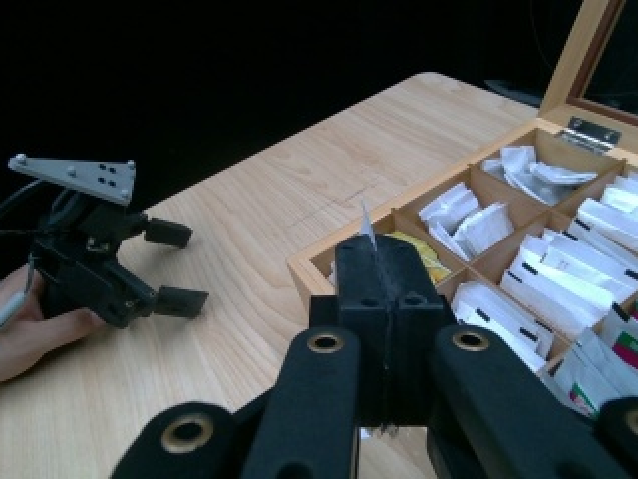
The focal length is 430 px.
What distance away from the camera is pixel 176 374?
1.078 ft

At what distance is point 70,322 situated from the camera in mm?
342

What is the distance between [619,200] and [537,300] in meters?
0.106

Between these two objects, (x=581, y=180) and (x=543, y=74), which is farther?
(x=543, y=74)

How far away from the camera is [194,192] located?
50.8cm

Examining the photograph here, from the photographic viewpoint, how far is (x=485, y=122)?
48.0 cm

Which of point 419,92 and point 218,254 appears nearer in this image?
point 218,254

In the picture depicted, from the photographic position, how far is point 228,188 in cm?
49.9

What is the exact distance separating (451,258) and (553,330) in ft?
0.228

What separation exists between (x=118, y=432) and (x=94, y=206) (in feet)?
0.517

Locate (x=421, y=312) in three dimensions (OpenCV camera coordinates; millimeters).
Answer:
(18, 13, 77)

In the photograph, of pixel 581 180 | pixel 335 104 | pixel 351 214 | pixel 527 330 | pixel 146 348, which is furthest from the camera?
pixel 335 104

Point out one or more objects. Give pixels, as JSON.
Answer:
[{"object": "thin white tea packet", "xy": [367, 228]}]

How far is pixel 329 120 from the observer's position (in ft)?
1.843

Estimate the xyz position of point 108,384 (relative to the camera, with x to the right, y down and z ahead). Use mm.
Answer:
(-160, 110, 336)

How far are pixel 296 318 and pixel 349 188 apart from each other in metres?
0.164

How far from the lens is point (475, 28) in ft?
4.379

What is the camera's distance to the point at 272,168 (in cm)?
50.9
